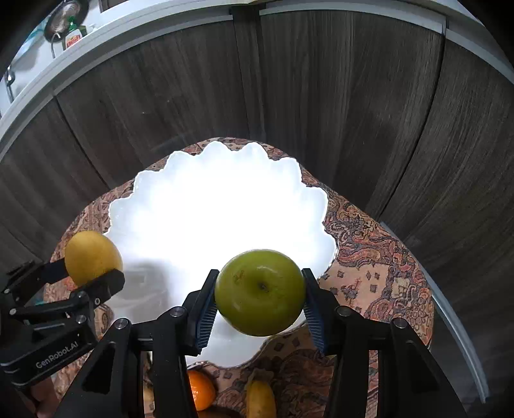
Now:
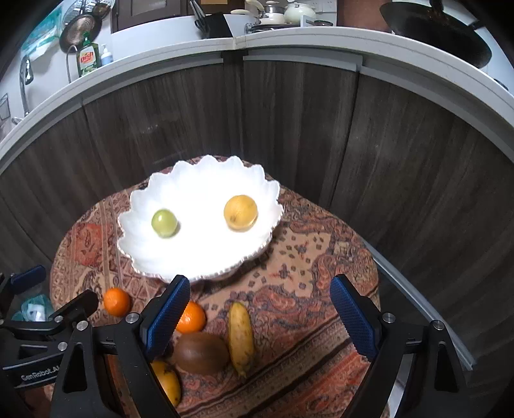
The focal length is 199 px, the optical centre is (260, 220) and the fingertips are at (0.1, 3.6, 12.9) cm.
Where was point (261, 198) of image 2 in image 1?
[295, 212]
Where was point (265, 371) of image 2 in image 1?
out of view
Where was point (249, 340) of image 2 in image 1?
[271, 416]
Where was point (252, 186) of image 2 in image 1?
[282, 191]
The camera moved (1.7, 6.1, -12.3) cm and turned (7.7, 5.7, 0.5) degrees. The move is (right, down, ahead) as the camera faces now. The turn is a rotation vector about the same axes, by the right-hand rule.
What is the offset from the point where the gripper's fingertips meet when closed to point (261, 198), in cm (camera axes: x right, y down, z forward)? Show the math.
Same point in image 1: (295, 212)
Lens distortion: small
With the camera's turn undone = (295, 212) rotated by (-7.7, -5.7, -0.5) degrees = (275, 239)
Parallax in y = 239 - 198 = 41 px
Pixels from centre = 239 - 220 = 19 px
Depth = (focal length × move down - pixels from centre × move ahead) / parallax = (199 × 6.1 - 19 × (-12.3)) / 41 = (1213.9 - (-233.7)) / 41 = 1447.6 / 41 = 35.3 cm
Right of the camera = (x - centre x) × depth / focal length = (261 - 260) × 35.3 / 199 = 0.2 cm
Down from the camera = (y - centre y) × depth / focal length = (198 - 220) × 35.3 / 199 = -3.9 cm
From the fingertips = (right, down, depth) - fingertips = (0.2, -3.9, 35.3) - (0.1, 3.6, 12.9) = (0.1, -7.5, 22.4) cm
Would the fingertips close on that exact spot? no
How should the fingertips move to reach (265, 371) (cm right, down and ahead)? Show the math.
Same point in image 1: out of view, so can't triangulate
Depth ≈ 19.2 cm
Right of the camera ≈ 0.6 cm
Down from the camera ≈ 18.4 cm
From the fingertips = (right, down, depth) - fingertips = (0.6, 18.4, 19.2) - (0.1, 3.6, 12.9) = (0.5, 14.8, 6.3) cm
Would the fingertips close on that exact spot? no
